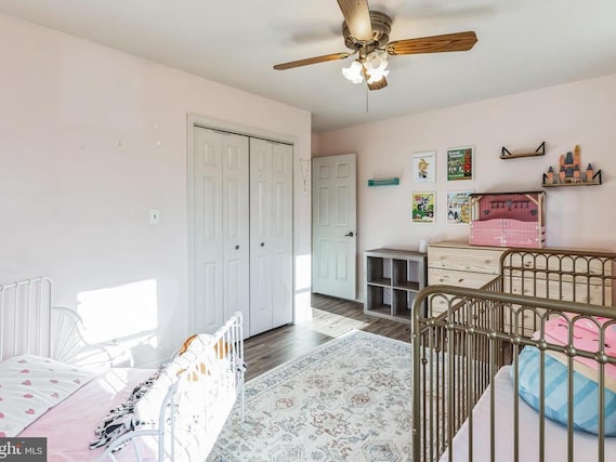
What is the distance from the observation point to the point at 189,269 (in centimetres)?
302

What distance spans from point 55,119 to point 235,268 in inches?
71.3

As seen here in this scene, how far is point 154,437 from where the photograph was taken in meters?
1.39

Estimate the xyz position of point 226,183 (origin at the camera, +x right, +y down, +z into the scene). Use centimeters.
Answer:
(-76, -45, 327)

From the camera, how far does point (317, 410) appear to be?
7.32ft

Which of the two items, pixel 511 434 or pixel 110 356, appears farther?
pixel 110 356

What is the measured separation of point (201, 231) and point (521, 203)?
306cm

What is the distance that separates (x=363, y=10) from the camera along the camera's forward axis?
5.23 feet

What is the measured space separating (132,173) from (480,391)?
8.83 feet

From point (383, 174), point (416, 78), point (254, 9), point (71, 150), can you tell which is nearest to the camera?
point (254, 9)

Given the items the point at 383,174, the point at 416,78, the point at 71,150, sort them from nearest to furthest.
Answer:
the point at 71,150
the point at 416,78
the point at 383,174

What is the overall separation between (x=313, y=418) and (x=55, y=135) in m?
2.45

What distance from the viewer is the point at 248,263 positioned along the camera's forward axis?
3.50 m

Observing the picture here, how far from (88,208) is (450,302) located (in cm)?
241

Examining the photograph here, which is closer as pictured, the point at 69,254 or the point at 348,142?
the point at 69,254

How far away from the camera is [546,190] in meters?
3.27

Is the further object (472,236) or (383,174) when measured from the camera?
(383,174)

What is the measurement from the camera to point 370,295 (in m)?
4.31

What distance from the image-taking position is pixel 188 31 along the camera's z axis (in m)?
2.26

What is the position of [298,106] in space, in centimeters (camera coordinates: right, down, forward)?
(-10, -137, 381)

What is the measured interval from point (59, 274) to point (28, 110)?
40.9 inches

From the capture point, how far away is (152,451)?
4.37 ft

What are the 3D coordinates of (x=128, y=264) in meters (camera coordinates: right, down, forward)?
(-1.35, 0.25, 2.63)
